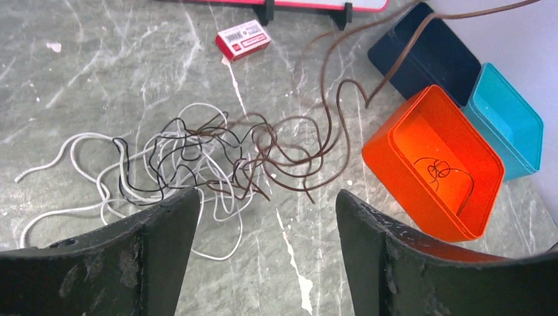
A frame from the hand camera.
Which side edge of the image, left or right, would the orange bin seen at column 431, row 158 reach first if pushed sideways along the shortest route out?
Right.
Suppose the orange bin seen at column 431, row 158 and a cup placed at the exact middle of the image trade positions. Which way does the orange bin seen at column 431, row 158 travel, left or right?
Left.
